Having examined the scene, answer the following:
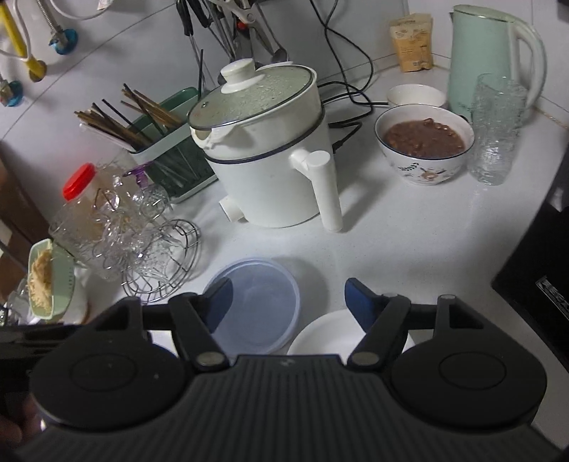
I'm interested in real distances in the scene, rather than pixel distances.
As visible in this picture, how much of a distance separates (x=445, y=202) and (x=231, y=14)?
44.4cm

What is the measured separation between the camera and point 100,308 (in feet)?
1.221

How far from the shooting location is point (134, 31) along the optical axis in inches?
13.46

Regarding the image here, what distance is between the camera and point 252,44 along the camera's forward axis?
0.383 metres

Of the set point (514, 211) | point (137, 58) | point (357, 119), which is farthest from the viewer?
point (357, 119)

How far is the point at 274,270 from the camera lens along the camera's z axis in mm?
295

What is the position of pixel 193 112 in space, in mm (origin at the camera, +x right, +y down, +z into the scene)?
(-118, -131, 297)

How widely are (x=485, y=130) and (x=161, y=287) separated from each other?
52.8 centimetres

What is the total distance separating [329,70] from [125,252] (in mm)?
602

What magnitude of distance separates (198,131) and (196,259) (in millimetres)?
198

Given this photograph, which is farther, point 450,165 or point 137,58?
point 137,58

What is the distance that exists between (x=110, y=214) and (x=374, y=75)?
0.736m

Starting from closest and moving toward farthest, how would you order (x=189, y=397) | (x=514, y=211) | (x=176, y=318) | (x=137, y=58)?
(x=189, y=397) → (x=176, y=318) → (x=514, y=211) → (x=137, y=58)

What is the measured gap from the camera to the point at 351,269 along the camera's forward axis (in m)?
0.307

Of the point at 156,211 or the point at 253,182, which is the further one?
the point at 156,211

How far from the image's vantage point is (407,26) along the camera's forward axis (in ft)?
1.771

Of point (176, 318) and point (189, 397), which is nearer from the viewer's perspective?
point (189, 397)

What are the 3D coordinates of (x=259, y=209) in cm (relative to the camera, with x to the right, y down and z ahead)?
(-3.7, -1.0, 35.2)

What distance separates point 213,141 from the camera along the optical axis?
0.260 m

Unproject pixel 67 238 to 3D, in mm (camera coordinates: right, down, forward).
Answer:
(-375, 36, 328)

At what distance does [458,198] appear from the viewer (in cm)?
32.2

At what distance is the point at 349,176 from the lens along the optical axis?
41.1 centimetres

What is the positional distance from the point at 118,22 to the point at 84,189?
0.330 m
